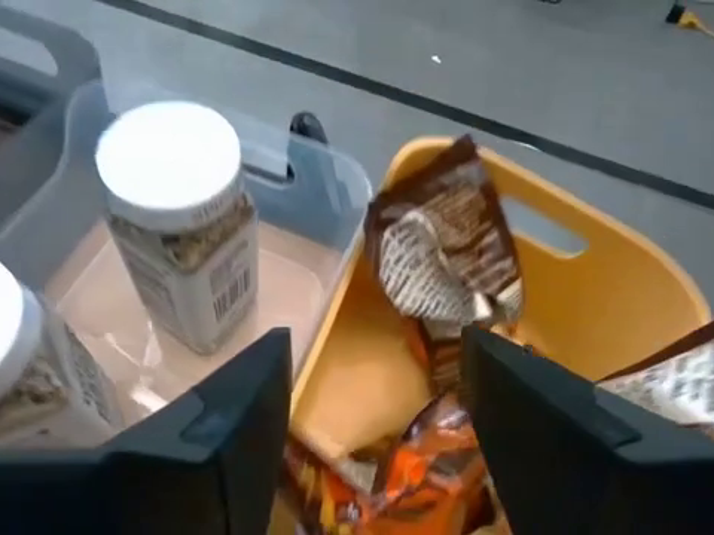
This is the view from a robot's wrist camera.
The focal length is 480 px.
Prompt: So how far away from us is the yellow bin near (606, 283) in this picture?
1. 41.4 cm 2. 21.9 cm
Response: 2

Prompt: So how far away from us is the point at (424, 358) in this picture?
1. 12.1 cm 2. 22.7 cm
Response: 2

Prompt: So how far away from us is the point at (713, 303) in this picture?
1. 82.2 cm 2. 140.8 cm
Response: 2

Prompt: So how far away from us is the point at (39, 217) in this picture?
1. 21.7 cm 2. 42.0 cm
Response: 1

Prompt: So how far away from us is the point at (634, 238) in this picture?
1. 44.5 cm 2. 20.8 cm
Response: 2

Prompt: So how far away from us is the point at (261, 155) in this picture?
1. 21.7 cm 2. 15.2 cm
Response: 1

